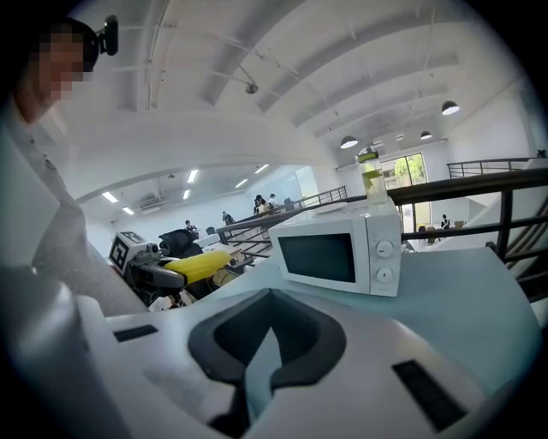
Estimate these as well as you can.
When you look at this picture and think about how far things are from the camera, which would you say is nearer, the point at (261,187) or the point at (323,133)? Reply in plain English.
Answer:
Of the point at (261,187) and the point at (323,133), the camera is closer to the point at (323,133).
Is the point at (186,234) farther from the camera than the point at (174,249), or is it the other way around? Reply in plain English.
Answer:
Seen from the camera, of the point at (186,234) and the point at (174,249) the further one is the point at (186,234).
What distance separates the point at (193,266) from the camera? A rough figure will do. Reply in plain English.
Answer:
The point at (193,266) appears at a camera distance of 0.2 meters.
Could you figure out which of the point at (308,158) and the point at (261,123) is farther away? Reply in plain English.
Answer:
Of the point at (308,158) and the point at (261,123), the one with the larger depth is the point at (308,158).
